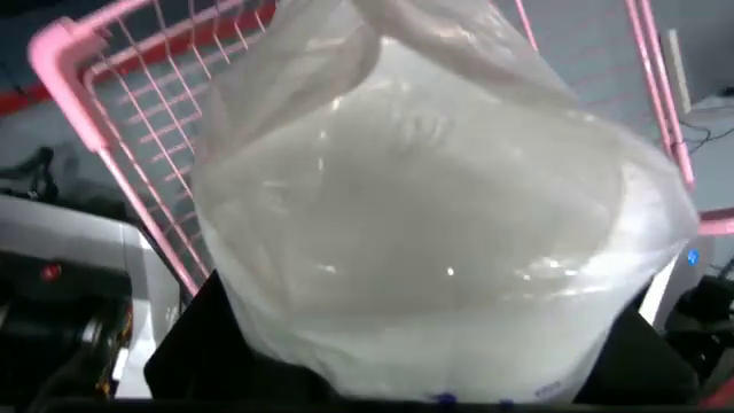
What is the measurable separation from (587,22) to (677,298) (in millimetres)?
906

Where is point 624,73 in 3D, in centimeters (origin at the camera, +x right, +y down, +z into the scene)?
(91.0, -47.1, 130.5)

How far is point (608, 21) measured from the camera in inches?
49.44

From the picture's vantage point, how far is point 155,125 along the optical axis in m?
0.891

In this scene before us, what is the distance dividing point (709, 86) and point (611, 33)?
0.479 m

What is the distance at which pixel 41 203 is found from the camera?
0.673 meters

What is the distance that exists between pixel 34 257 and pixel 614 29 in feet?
5.581

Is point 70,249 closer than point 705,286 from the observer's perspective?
Yes

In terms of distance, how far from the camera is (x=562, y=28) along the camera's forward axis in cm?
121.3

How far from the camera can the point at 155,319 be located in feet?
2.457

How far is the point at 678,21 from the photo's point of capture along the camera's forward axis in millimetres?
1321

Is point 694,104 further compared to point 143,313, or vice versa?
point 694,104

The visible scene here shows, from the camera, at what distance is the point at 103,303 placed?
75.1cm

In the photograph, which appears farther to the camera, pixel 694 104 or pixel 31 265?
pixel 694 104

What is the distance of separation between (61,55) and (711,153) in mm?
1776

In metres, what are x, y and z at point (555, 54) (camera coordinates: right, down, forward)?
(0.626, -0.504, 1.222)

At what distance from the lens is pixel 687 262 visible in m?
1.059
